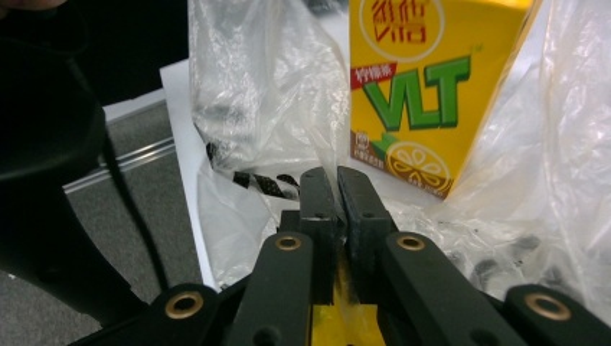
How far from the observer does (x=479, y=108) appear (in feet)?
0.41

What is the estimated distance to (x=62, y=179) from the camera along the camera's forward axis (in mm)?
190

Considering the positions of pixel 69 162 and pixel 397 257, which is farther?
pixel 69 162

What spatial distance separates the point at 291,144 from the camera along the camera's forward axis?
19.0 cm

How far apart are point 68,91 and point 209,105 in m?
0.10

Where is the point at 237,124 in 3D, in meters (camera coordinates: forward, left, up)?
(0.203, 0.044, 0.031)

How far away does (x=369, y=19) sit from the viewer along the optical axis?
126 millimetres

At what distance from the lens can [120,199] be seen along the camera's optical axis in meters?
1.11

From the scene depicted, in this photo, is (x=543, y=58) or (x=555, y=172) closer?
(x=555, y=172)

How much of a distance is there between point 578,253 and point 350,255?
0.418 ft

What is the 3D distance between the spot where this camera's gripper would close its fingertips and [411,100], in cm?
6.3

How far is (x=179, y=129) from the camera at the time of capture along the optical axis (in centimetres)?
24.5

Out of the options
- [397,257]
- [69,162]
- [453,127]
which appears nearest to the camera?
[397,257]

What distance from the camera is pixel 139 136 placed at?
1301mm

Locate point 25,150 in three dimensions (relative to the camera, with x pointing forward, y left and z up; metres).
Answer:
(0.183, 0.165, 0.013)

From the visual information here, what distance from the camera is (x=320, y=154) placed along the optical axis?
185 mm

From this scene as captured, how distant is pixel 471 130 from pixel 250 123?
127 mm

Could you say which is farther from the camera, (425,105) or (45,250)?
(45,250)

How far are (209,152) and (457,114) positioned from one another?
143 mm

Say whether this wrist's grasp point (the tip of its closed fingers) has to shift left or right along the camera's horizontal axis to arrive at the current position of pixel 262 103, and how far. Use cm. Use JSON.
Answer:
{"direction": "left", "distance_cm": 3.6}

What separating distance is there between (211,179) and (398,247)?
150 mm

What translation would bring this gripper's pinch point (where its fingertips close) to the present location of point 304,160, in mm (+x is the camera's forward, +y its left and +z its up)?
(72, 9, 14)

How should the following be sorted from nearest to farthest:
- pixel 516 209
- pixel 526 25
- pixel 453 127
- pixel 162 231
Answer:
pixel 526 25 → pixel 453 127 → pixel 516 209 → pixel 162 231

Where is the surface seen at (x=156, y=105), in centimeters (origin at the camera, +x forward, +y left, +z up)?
(138.6, 66.0, 29.6)

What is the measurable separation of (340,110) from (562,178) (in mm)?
130

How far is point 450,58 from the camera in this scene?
11.8cm

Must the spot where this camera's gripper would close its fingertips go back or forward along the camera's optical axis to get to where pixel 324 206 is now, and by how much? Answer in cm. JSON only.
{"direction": "back", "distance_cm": 3.2}
